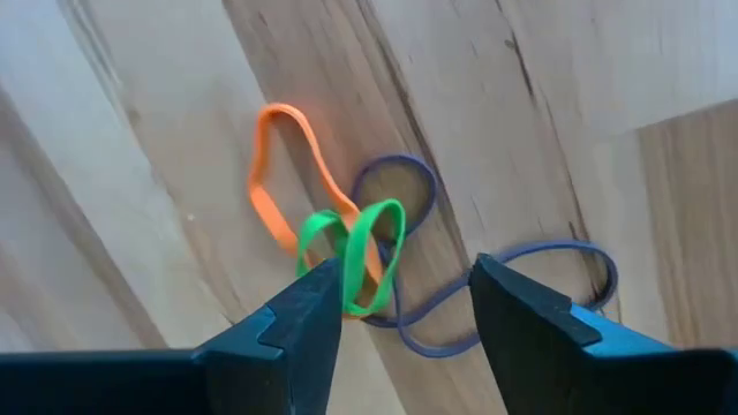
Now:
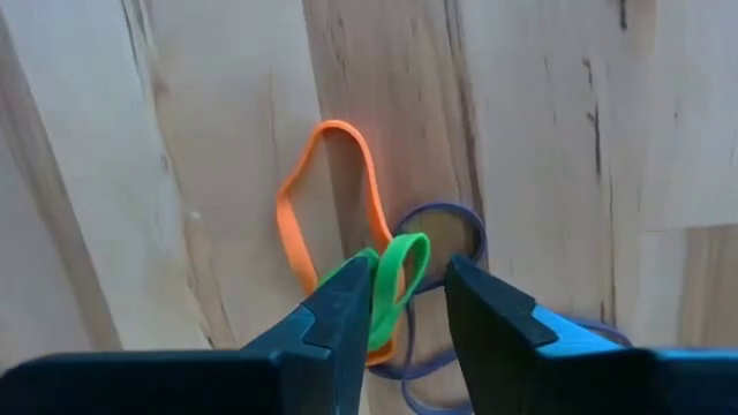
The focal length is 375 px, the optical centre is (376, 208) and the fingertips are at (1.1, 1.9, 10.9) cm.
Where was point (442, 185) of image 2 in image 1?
[387, 140]
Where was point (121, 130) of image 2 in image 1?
[114, 159]
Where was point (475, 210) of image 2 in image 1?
[424, 157]
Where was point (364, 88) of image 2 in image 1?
[295, 68]
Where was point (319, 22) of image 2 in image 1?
[244, 23]
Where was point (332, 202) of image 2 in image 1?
[295, 175]
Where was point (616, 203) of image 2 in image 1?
[557, 120]
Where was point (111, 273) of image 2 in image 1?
[139, 280]
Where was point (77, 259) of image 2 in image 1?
[109, 273]
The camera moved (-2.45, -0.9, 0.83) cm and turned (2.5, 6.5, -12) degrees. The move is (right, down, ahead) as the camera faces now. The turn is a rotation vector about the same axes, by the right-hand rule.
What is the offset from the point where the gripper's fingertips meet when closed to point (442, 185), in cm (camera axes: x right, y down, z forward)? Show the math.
Match in image 1: (387, 140)
Lens distortion: small
Without the rotation = (387, 140) rotated by (-2.5, -6.5, 12) degrees = (357, 156)
Shift in x = 357 - 442 = -85 px
Pixels from centre = 357 - 376 = -19 px
Depth = (focal length · move right - pixels from centre · move ahead) / shift = (375 · (-2.45) - (-19) · 0.83) / (-85) = (-918.75 - (-15.77)) / (-85) = -902.98 / (-85) = 10.6 cm
Right of the camera = (x - centre x) · depth / focal length = (442 - 376) · 10.6 / 375 = 1.9 cm
Down from the camera = (y - centre y) · depth / focal length = (185 - 208) · 10.6 / 375 = -0.7 cm
Offset = (right, down, depth) - fingertips = (1.9, -0.7, 10.6) - (1.1, 1.9, 10.9) = (0.8, -2.6, -0.3) cm
Between the fingers? no
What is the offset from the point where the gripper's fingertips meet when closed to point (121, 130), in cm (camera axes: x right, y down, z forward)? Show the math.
Match in image 1: (114, 159)
Lens distortion: small
Without the rotation = (114, 159) rotated by (-2.5, -6.5, 12) degrees = (64, 109)
Shift in x = 64 - 121 = -57 px
Pixels from centre = 64 - 376 = -312 px
Depth = (focal length · move right - pixels from centre · move ahead) / shift = (375 · (-2.45) - (-312) · 0.83) / (-57) = (-918.75 - (-258.96)) / (-57) = -659.79 / (-57) = 11.6 cm
Right of the camera = (x - centre x) · depth / focal length = (121 - 376) · 11.6 / 375 = -7.9 cm
Down from the camera = (y - centre y) · depth / focal length = (130 - 208) · 11.6 / 375 = -2.4 cm
Offset = (right, down, depth) - fingertips = (-7.9, -2.4, 11.6) - (1.1, 1.9, 10.9) = (-9.0, -4.3, 0.7) cm
Between the fingers? no
